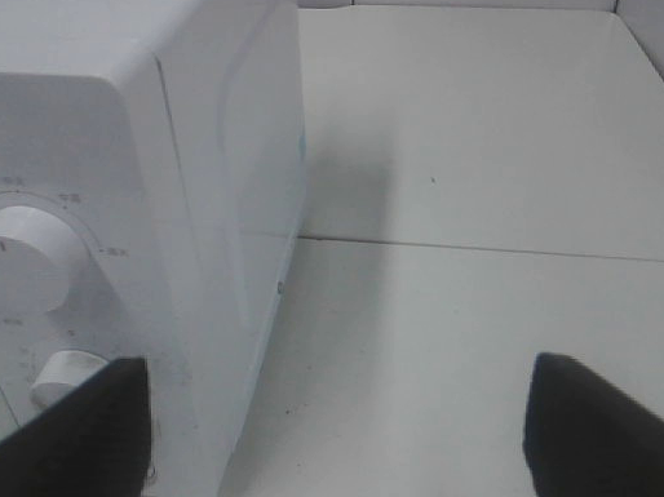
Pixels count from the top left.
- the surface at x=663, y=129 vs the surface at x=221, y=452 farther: surface at x=663, y=129
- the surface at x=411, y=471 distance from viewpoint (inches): 14.8
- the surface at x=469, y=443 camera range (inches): 15.4
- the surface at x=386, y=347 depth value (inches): 17.8
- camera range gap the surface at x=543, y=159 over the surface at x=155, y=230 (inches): 16.7
